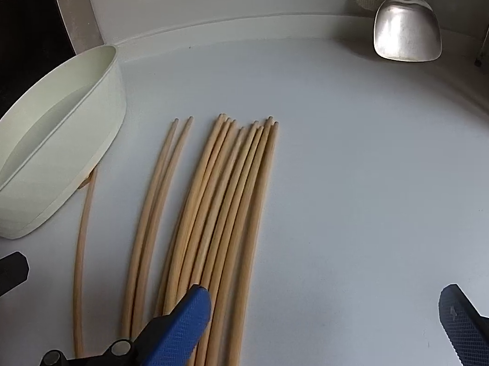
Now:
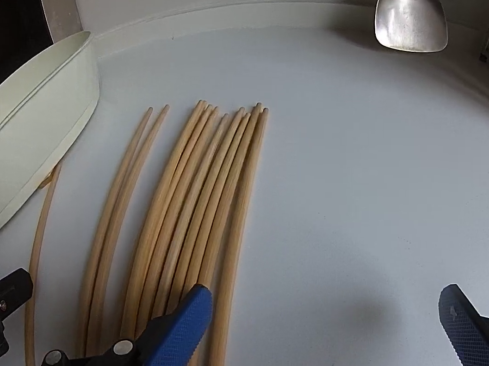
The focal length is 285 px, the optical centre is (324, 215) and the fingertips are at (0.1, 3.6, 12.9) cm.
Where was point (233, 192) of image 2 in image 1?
[250, 197]
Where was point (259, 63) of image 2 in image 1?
[271, 76]
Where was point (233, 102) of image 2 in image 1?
[249, 115]
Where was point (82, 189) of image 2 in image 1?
[120, 194]
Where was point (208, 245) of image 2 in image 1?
[230, 245]
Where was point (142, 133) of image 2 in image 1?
[171, 142]
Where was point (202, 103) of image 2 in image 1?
[223, 116]
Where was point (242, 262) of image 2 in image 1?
[257, 261]
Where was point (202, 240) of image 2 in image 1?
[225, 241]
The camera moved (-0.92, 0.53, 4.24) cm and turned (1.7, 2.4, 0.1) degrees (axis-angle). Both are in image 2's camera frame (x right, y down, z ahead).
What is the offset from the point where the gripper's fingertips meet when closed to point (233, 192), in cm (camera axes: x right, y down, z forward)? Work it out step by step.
Match in image 1: (250, 197)
Lens distortion: too large to triangulate
Depth ~ 15.9 cm
Right of the camera ~ -5.3 cm
Down from the camera ~ -1.4 cm
Offset = (right, down, depth) - fingertips = (-5.3, -1.4, 15.9) - (0.1, 3.6, 12.9) = (-5.4, -5.0, 3.0) cm
Between the fingers? no
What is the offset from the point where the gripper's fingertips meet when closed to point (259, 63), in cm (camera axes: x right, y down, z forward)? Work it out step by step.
Match in image 1: (271, 76)
Lens distortion: too large to triangulate
Depth ~ 26.0 cm
Right of the camera ~ -6.8 cm
Down from the camera ~ -15.8 cm
Offset = (right, down, depth) - fingertips = (-6.8, -15.8, 26.0) - (0.1, 3.6, 12.9) = (-6.9, -19.4, 13.1) cm
Between the fingers? no
